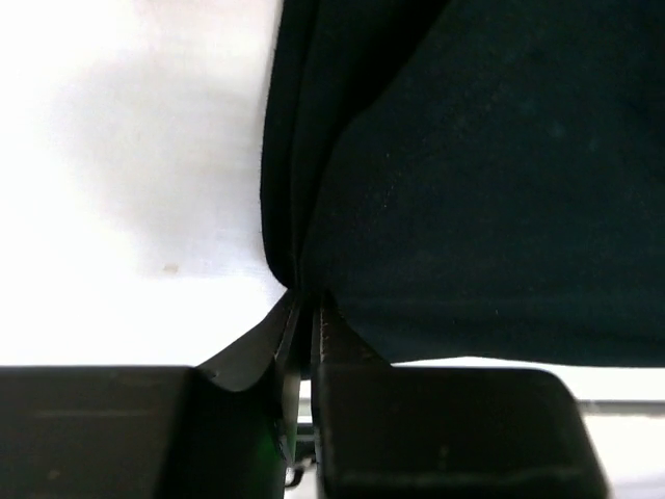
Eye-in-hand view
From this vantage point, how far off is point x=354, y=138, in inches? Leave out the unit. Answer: 4.2
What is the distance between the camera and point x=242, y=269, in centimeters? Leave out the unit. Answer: 15.3
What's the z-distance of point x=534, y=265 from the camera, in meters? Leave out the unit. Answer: 0.155
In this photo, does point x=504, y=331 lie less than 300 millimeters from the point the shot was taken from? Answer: yep
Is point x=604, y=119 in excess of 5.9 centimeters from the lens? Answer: yep
